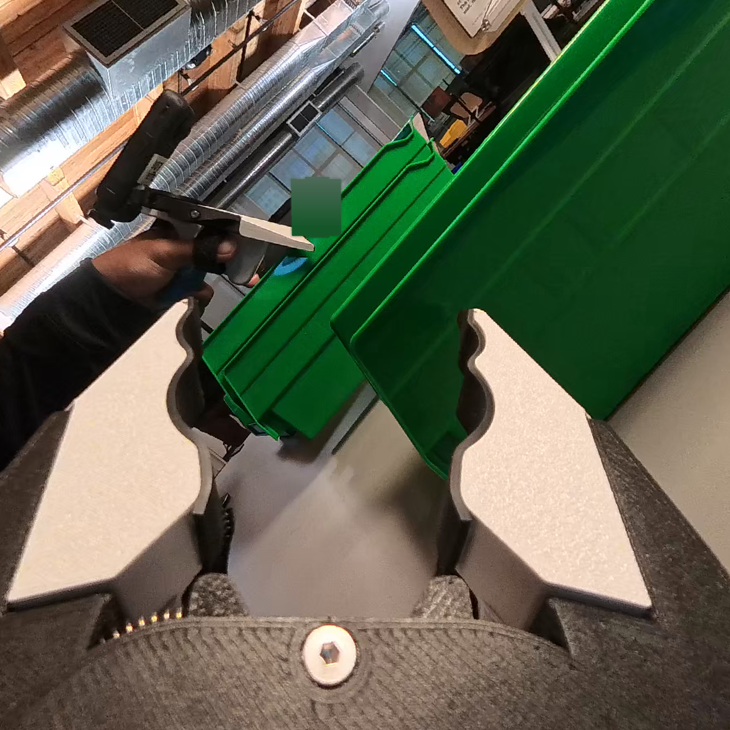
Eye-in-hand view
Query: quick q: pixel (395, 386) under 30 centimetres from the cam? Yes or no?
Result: yes
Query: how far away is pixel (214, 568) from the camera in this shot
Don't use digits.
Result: forty-seven centimetres
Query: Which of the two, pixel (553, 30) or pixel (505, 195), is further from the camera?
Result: pixel (553, 30)
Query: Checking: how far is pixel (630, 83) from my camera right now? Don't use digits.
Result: sixteen centimetres
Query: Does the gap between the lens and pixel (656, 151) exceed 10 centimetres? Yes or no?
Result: yes
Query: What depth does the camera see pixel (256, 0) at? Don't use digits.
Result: three hundred sixteen centimetres
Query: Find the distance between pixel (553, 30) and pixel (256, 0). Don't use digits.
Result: two hundred thirty-two centimetres
